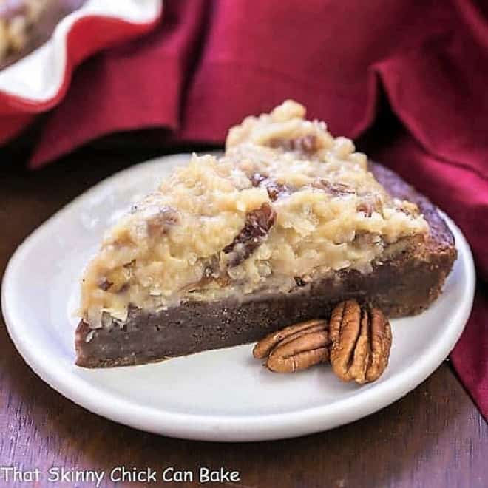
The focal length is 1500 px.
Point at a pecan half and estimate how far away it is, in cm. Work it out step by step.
Position in the image: (358, 342)
Endpoints: (355, 300), (363, 382)
Span in the image = √((363 − 355)² + (382 − 300)²) = 82 px
Physical span ≈ 2.6 cm
Distance = focal length × physical span / span in the image = 1500 × 2.6 / 82 = 47.6 cm
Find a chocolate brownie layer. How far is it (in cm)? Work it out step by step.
Position in the image: (282, 308)
Endpoints: (78, 361), (454, 249)
Span in the image = √((454 − 78)² + (361 − 249)²) = 392 px
Physical span ≈ 12.6 cm
Distance = focal length × physical span / span in the image = 1500 × 12.6 / 392 = 48.2 cm
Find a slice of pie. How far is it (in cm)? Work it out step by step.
Position in the image: (259, 245)
Endpoints: (81, 299), (424, 198)
Span in the image = √((424 − 81)² + (299 − 198)²) = 358 px
Physical span ≈ 11.3 cm
Distance = focal length × physical span / span in the image = 1500 × 11.3 / 358 = 47.3 cm
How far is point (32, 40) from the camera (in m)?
0.566
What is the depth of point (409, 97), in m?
0.559
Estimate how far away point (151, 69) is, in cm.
56.6
